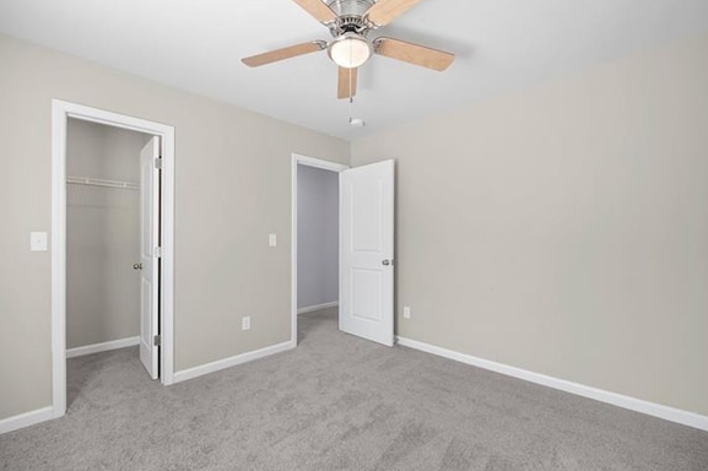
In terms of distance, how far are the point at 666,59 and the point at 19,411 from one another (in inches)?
179

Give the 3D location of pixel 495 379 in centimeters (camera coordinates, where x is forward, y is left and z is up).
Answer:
(271, -114, -118)

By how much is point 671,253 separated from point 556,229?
646 millimetres

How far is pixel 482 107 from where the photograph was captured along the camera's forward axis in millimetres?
2977

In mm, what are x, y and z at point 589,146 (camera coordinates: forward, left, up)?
(2426, -1677, 631)

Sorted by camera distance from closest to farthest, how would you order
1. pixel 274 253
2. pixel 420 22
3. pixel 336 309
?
pixel 420 22
pixel 274 253
pixel 336 309

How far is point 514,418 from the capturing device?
83.7 inches

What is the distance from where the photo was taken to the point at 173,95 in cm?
264

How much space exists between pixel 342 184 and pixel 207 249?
177cm

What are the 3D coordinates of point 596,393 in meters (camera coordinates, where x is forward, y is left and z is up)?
(2.38, -1.72, -1.12)

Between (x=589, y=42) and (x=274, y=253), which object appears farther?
(x=274, y=253)

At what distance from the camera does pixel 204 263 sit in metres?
2.79

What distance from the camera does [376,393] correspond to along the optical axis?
2.44 metres

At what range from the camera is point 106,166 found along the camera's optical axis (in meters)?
3.29

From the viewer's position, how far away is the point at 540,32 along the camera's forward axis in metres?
2.00

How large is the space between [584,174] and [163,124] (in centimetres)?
319

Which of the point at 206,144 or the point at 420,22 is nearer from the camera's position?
the point at 420,22

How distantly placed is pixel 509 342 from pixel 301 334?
7.29 ft

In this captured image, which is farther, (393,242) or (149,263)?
(393,242)

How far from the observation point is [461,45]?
6.95 ft

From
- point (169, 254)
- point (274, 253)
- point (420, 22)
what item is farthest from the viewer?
point (274, 253)

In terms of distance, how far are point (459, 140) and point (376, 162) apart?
1.00 metres

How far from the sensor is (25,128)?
1977mm
